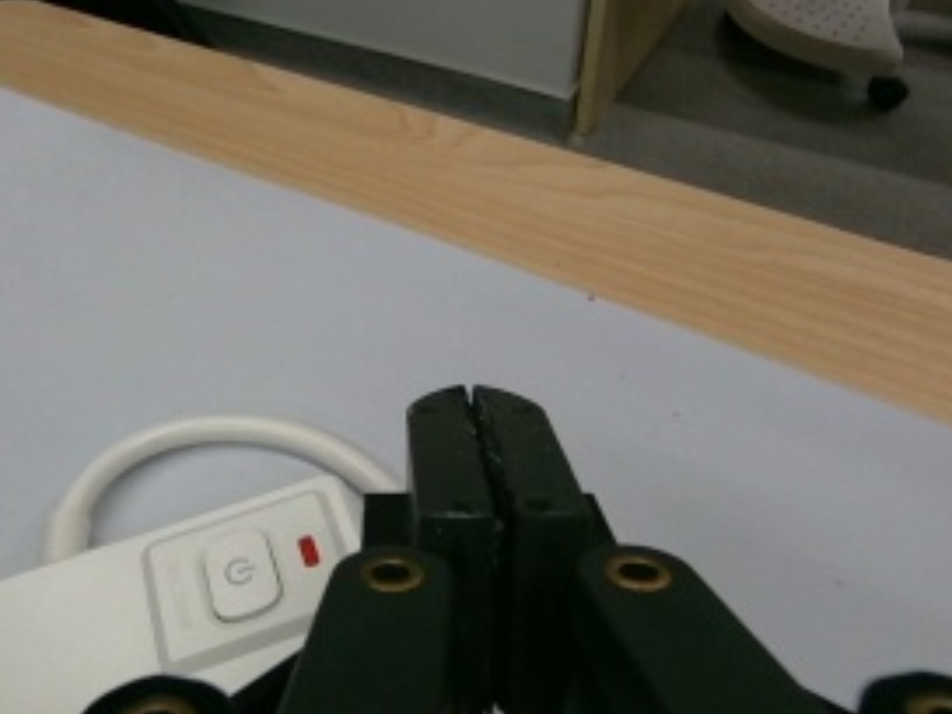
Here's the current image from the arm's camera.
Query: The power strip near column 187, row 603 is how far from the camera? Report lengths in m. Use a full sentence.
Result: The depth of the power strip near column 187, row 603 is 0.143 m.
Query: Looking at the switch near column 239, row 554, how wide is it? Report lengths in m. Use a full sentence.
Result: The width across the switch near column 239, row 554 works out to 0.013 m.
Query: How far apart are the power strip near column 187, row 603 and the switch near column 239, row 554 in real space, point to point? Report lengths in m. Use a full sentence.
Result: The 3D distance between the power strip near column 187, row 603 and the switch near column 239, row 554 comes to 0.013 m.
